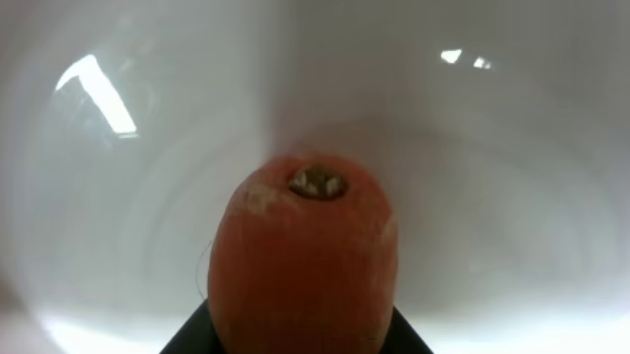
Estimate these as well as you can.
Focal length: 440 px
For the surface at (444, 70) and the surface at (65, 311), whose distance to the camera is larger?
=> The surface at (65, 311).
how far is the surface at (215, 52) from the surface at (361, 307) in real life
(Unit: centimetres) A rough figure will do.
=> Approx. 5 cm.
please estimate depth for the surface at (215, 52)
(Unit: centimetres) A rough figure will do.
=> Approx. 7 cm.
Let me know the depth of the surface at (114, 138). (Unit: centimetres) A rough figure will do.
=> Approx. 8 cm.
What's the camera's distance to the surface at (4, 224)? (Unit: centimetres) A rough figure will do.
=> Approx. 8 cm.
